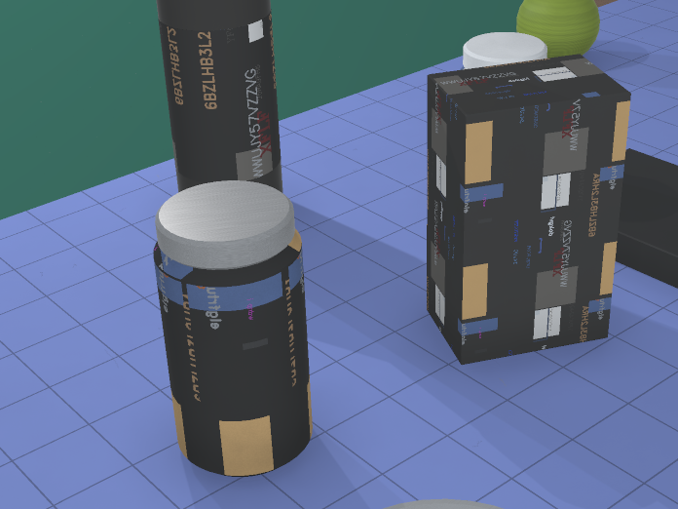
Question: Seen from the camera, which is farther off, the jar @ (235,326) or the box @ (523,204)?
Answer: box

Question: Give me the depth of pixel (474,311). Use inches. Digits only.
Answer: 26.2

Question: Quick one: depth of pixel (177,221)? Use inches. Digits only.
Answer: 21.7

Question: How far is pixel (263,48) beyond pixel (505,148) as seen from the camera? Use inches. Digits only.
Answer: 6.4

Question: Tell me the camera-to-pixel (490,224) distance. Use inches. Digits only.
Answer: 25.2

